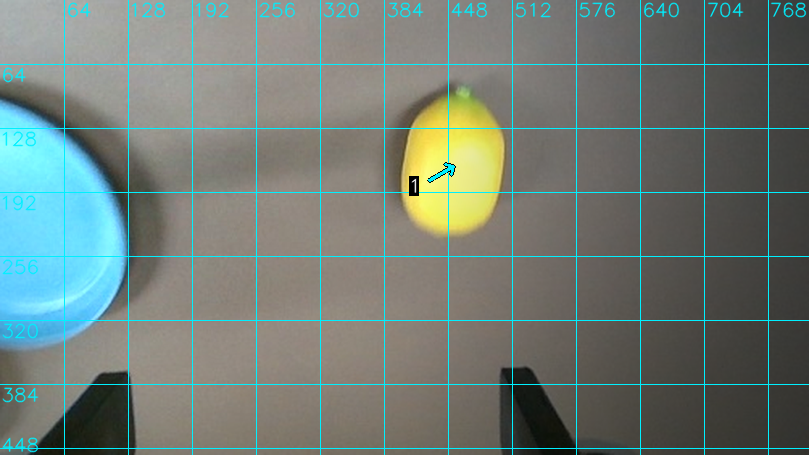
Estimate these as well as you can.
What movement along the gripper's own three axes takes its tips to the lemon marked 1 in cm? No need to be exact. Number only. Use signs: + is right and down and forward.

[+6, -3, +19]

